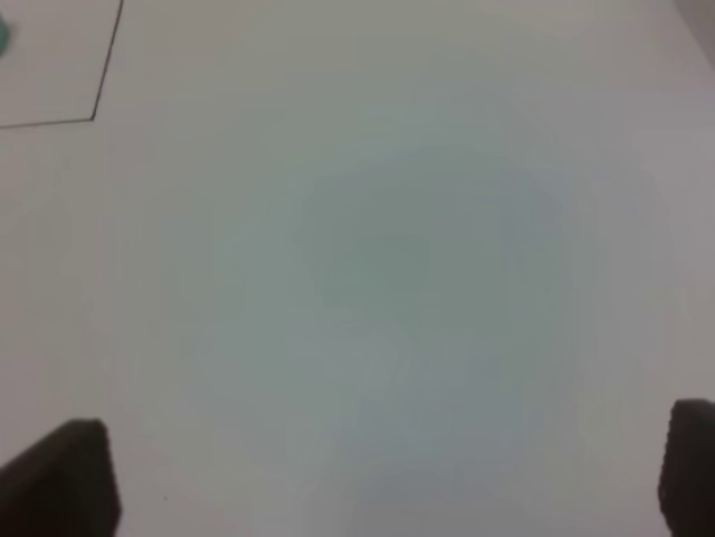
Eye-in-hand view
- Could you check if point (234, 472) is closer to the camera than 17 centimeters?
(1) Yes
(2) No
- 2
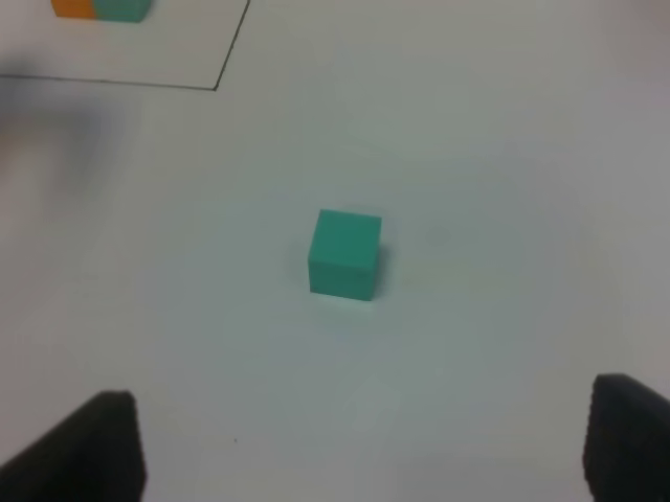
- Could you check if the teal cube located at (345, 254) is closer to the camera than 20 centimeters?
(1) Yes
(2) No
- 2
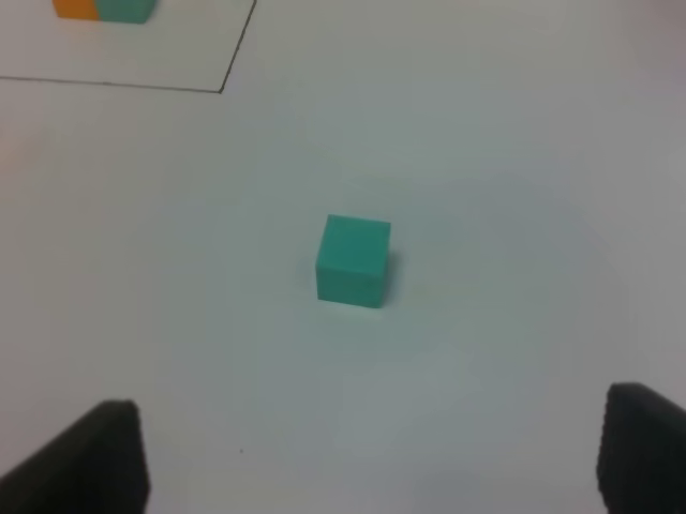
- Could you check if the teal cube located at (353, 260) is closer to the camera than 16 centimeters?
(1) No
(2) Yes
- 1
